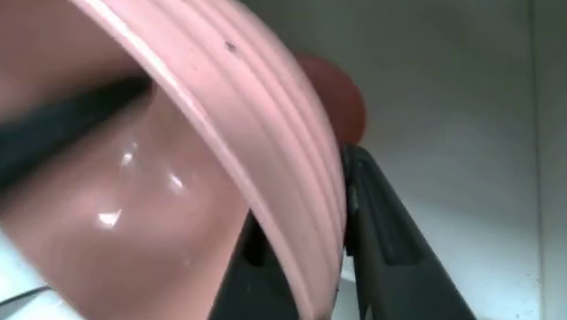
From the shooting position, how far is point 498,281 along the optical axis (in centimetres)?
26.6

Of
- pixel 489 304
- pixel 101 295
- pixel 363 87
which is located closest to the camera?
pixel 101 295

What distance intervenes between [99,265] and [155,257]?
0.085ft

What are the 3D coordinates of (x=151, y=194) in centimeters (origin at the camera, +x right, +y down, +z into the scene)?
(-6.1, 1.6, 17.6)

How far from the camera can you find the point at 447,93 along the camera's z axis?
1.154 ft

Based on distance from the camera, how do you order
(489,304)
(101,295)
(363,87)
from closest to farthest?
(101,295) < (489,304) < (363,87)

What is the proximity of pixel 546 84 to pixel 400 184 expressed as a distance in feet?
0.565

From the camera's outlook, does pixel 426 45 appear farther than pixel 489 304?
Yes

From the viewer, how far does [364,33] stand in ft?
1.335

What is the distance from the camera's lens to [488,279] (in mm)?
267

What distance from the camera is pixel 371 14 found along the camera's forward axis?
16.62 inches

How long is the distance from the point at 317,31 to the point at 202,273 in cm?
32.7

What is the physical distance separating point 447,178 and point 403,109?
7.7 cm

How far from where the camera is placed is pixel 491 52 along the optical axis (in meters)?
0.372

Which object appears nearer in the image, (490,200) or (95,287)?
(95,287)

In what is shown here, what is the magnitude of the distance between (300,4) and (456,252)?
32.0 centimetres

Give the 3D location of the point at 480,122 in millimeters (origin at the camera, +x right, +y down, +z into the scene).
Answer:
(178, -34, 332)

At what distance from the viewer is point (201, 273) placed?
0.159 m

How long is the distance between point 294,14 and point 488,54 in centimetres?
21.2

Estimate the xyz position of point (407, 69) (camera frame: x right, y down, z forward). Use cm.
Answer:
(12.5, -9.1, 37.4)

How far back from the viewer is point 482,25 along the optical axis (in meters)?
0.395

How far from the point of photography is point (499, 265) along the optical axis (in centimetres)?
27.1

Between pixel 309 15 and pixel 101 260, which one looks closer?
pixel 101 260
